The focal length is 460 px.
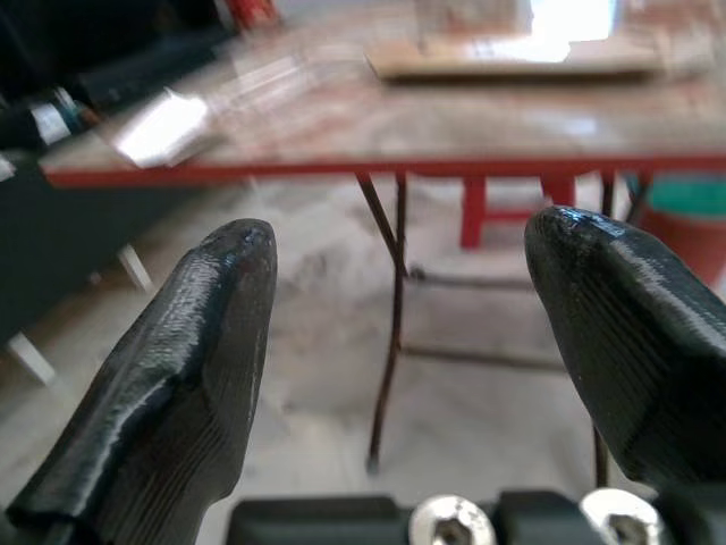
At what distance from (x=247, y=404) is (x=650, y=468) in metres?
0.06

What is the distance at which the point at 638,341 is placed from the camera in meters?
0.06

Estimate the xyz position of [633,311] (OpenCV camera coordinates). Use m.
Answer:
(0.038, 0.006, 0.065)

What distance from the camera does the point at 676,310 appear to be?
60 mm

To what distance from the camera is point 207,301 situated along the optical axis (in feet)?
0.21

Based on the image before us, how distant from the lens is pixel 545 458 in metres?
0.80

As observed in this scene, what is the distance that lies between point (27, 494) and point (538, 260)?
8.7 cm

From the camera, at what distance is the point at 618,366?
67 mm

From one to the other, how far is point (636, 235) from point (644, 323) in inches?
0.67

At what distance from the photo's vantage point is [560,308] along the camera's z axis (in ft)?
0.27

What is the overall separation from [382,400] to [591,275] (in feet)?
2.87

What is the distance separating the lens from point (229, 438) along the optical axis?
0.223 ft

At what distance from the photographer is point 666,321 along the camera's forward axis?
6.1cm

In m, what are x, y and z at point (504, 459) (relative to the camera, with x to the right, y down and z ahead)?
(0.245, 0.335, 0.811)

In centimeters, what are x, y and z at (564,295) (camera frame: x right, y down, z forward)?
(3.4, 0.5, 8.0)

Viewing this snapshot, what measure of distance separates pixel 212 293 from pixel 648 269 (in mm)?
62

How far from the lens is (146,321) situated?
6.2 centimetres

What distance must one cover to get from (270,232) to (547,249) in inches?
2.20
